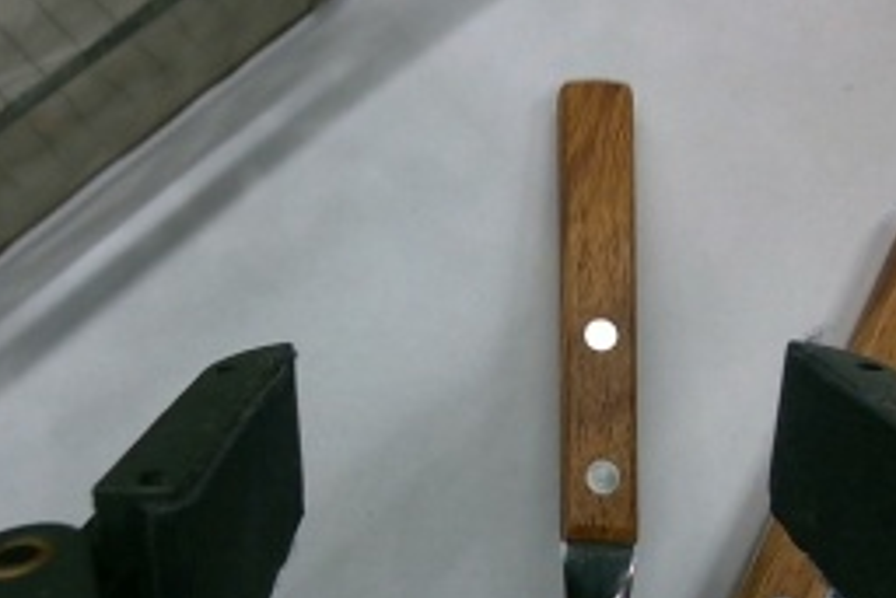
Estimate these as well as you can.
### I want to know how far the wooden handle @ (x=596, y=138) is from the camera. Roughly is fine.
6 in

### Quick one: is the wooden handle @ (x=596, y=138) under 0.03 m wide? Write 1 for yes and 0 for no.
1

